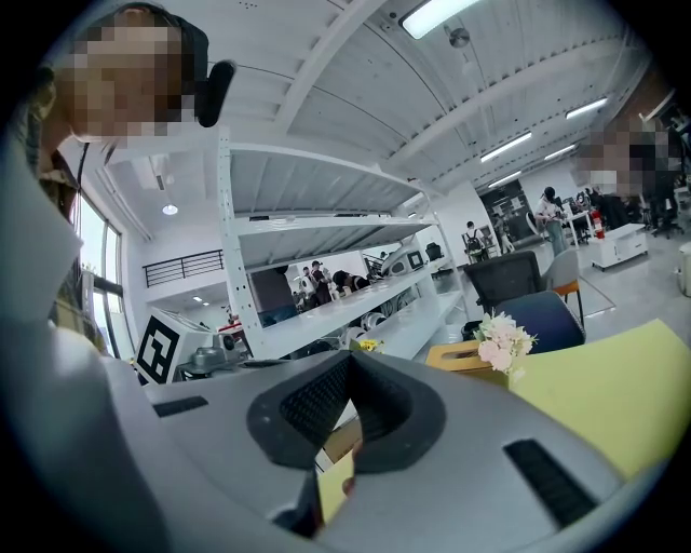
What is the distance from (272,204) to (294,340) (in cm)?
102.5

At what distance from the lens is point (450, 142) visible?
2.227 m

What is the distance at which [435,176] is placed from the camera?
11.511 feet

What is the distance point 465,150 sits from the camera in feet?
8.269

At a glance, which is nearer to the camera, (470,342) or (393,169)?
(470,342)

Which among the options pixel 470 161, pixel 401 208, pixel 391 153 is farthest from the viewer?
pixel 470 161

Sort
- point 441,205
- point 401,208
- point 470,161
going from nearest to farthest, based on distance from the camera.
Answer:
1. point 401,208
2. point 470,161
3. point 441,205

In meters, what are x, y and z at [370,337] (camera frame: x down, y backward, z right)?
(0.543, -1.296, 0.170)

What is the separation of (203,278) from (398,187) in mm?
6925

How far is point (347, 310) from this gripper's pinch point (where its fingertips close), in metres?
0.573

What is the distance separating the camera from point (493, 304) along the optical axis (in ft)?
3.102

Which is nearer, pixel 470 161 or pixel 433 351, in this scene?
pixel 433 351

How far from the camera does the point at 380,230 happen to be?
1222 mm

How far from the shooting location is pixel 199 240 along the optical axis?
189.60 inches

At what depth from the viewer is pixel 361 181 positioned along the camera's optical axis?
1.211 m

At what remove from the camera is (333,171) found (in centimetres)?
97.6

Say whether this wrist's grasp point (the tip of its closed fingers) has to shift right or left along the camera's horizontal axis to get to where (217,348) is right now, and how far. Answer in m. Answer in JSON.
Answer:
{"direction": "left", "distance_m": 0.137}

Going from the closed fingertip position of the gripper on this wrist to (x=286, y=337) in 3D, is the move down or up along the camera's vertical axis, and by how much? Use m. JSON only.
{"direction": "down", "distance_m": 0.177}

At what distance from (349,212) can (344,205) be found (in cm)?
15.0

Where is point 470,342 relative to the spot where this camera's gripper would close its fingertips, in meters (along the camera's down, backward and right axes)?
(0.150, -0.279, 0.350)

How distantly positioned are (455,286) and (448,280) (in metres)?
0.878

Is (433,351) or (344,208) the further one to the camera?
(344,208)

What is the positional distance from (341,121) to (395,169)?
1.497 m

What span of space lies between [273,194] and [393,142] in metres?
2.177

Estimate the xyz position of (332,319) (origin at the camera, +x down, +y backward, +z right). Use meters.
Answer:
(0.182, -0.616, -0.071)

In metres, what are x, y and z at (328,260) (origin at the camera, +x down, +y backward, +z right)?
(-0.300, -4.262, -0.569)

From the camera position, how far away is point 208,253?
196.39 inches
